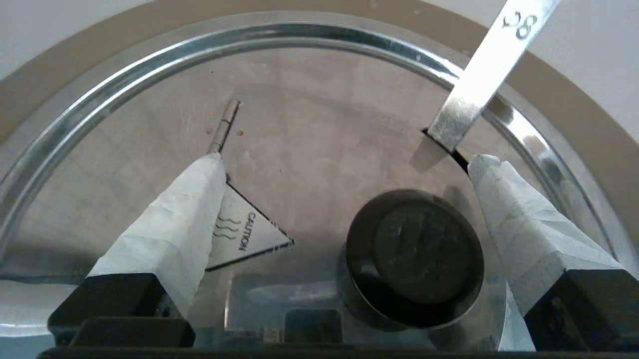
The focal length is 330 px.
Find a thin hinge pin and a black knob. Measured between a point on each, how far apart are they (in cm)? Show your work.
Thin hinge pin: pixel (223, 126), depth ≈ 14.6 cm
Black knob: pixel (414, 259), depth ≈ 9.9 cm
Gap across the image ≈ 8.7 cm
Depth gap = 14.6 - 9.9 = 4.7 cm
Straight-line distance = √(gap across the image² + depth gap²) = √(8.7² + 4.7²) = 9.9 cm
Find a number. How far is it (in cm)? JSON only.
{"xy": [525, 28], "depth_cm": 11.5}
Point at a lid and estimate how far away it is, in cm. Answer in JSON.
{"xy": [310, 143], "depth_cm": 14.4}
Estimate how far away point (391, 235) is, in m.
0.102
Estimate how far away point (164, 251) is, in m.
0.070
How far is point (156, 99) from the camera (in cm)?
15.0
